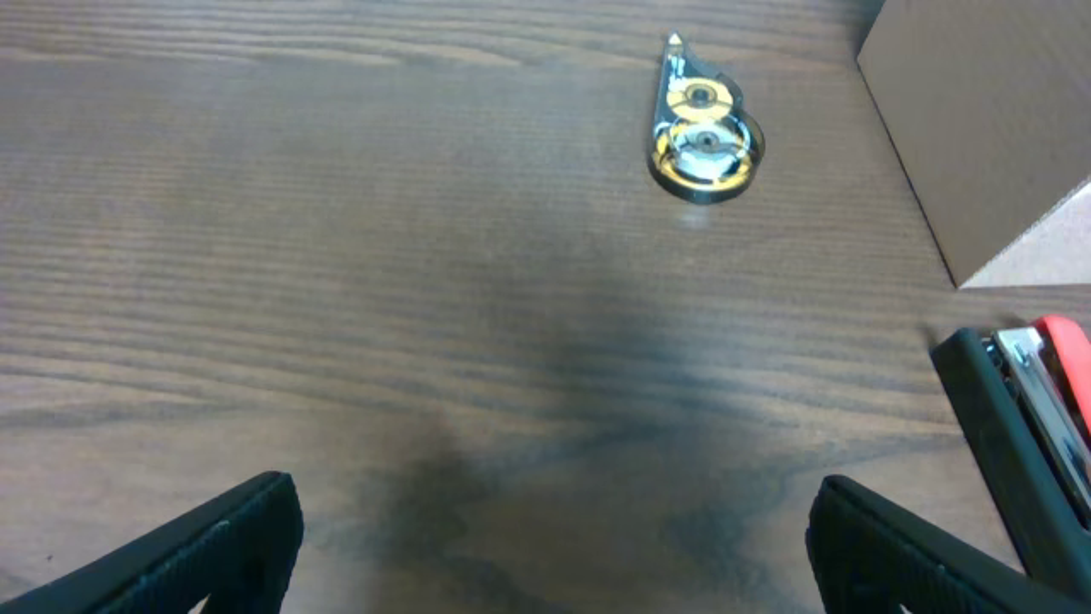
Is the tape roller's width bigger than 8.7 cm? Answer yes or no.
No
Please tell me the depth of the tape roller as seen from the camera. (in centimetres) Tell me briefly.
About 22.9 cm from the camera.
